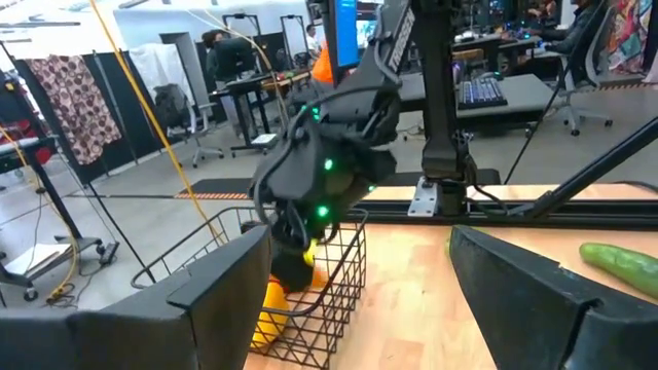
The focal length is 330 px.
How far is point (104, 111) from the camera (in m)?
4.987
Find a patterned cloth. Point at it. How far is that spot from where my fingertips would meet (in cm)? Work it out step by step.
Where the fingertips would meet: at (362, 246), depth ~ 11.0 cm
Patterned cloth: at (89, 128), depth ~ 482.2 cm
Forward = object depth - fingertip depth = 482.2 - 11.0 = 471.2 cm
Right of the fingertips ~ -354.2 cm
Down from the fingertips ~ -88.5 cm
Total distance = sqrt(forward**2 + right**2 + down**2) = sqrt(471.2**2 + (-354.2)**2 + (-88.5)**2) = 596.1 cm
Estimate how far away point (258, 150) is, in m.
4.937
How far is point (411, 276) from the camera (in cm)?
53.3
